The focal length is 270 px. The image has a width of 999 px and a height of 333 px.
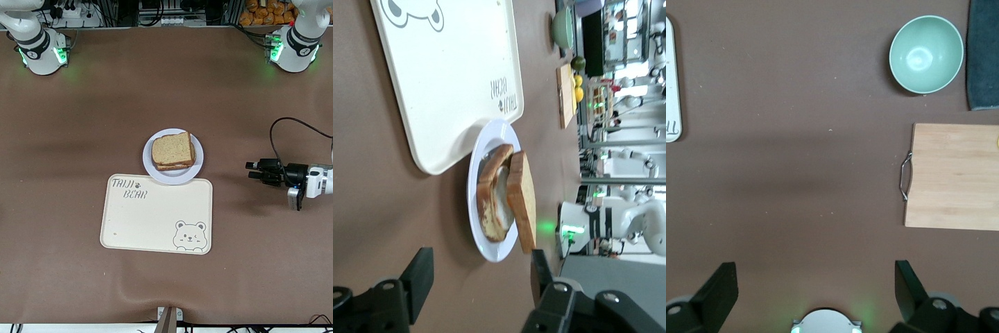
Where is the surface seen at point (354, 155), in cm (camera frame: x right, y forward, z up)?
(-12.0, 22.1, 0.9)

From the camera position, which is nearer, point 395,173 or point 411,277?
point 411,277

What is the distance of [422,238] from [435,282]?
0.199ft

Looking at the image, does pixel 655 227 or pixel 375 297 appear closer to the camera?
pixel 375 297

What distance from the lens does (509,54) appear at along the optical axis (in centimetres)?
54.7

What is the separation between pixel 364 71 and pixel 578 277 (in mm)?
961

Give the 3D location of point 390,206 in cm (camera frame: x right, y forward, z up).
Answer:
(-10.5, 25.6, -3.9)

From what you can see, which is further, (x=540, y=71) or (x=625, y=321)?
(x=540, y=71)

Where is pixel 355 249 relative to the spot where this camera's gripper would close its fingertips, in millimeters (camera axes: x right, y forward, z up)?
(-109, 58, -5)

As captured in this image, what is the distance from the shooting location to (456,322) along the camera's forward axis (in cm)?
35.8

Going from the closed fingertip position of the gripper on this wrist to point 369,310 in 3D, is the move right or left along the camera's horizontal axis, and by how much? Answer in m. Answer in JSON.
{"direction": "left", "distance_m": 0.039}

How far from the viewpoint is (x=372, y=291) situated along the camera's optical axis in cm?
11.2

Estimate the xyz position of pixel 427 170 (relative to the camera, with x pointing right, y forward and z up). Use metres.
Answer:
(-0.077, 0.288, -0.005)

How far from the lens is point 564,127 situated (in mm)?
1101

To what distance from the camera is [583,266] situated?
3.295 feet

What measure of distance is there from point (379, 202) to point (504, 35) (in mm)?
424

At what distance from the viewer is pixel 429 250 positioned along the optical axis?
6.26 inches

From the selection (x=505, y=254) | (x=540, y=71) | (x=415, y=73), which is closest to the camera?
(x=415, y=73)

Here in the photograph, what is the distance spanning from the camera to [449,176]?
34.8 centimetres

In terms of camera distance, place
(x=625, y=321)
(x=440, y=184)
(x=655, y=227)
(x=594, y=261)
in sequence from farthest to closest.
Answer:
(x=594, y=261), (x=655, y=227), (x=440, y=184), (x=625, y=321)

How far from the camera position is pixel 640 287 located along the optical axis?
867 millimetres

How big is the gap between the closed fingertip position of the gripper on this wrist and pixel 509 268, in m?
0.398

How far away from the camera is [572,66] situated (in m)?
1.232

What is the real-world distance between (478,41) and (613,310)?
0.421 m

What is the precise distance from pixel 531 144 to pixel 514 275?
0.315 meters

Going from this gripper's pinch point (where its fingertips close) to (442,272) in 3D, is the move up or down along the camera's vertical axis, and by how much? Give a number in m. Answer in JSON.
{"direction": "down", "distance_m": 0.067}

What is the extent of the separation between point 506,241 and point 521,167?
13.8 centimetres
